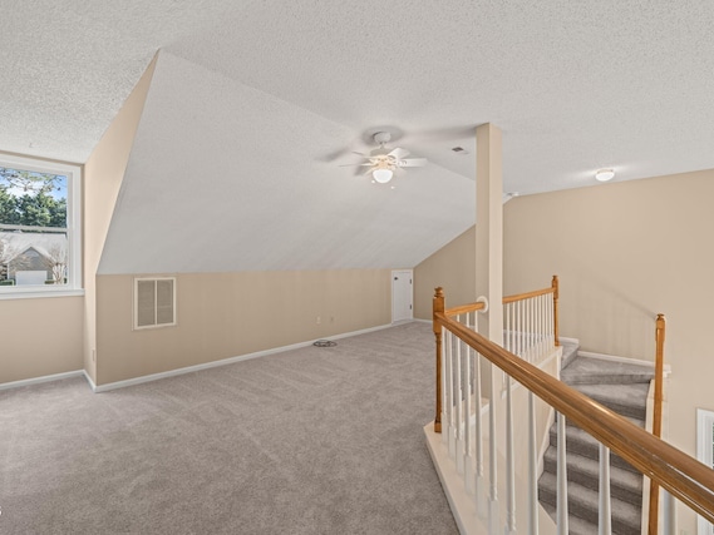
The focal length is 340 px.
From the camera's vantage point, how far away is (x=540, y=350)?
13.6 feet

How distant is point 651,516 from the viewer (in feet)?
10.2

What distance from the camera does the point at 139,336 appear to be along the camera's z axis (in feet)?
13.7

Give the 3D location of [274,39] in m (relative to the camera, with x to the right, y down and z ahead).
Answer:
(-0.48, -1.32, 1.95)

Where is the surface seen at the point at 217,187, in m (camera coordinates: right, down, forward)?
(-1.41, -0.81, 3.43)

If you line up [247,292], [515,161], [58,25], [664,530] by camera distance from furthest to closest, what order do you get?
[247,292], [515,161], [58,25], [664,530]

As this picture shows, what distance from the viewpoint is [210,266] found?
15.2 ft

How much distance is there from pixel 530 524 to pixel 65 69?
366 cm

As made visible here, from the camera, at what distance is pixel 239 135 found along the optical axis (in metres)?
2.92

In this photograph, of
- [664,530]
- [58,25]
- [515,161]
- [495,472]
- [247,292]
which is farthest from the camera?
[247,292]

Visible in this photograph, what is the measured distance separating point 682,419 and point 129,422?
6.64 metres

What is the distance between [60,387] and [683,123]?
23.3 feet

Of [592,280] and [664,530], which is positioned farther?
[592,280]

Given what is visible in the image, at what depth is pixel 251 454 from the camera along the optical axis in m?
2.56

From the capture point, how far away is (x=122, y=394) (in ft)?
12.5

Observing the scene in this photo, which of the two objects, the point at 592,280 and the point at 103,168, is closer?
the point at 103,168

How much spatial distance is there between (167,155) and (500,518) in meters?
3.40

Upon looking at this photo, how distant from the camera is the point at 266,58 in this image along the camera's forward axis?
2123mm

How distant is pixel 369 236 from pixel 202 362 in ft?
10.6

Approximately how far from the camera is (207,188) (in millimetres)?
3392

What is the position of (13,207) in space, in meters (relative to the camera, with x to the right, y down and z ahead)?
(-4.16, -0.73, 4.13)

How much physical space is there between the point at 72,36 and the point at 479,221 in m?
3.21

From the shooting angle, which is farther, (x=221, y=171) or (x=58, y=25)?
(x=221, y=171)
